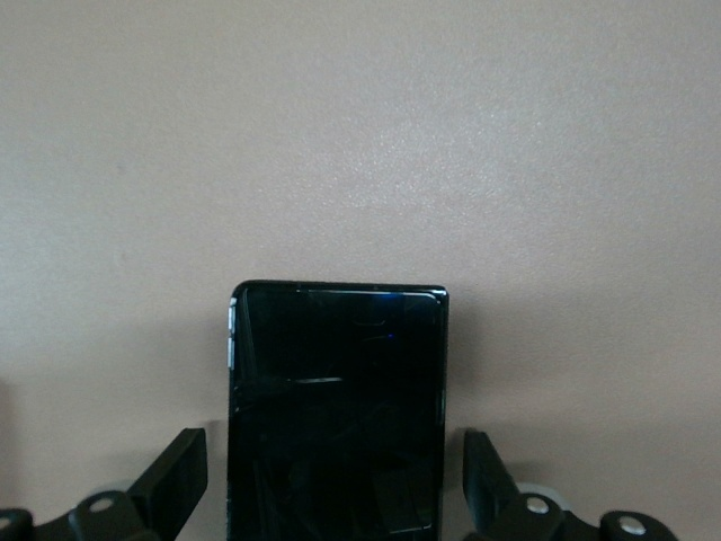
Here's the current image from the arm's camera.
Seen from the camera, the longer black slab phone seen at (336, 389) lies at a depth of 14 centimeters.
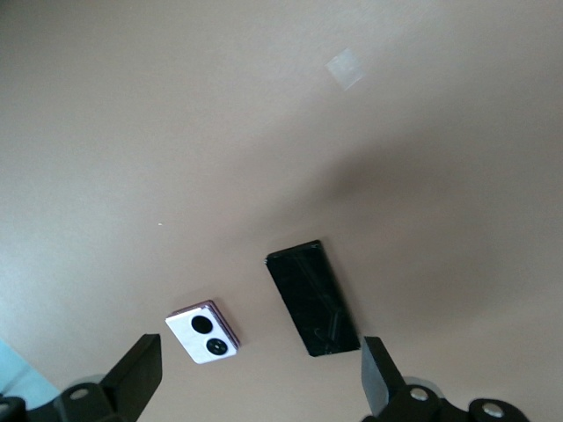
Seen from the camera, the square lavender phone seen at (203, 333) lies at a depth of 46 centimeters.
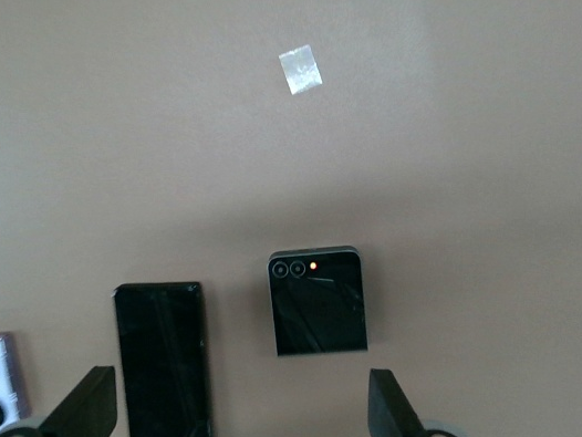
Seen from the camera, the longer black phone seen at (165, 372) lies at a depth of 35 centimeters.
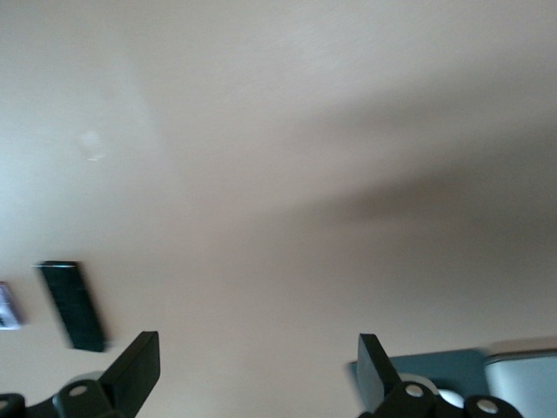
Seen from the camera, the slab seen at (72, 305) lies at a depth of 51 centimeters.
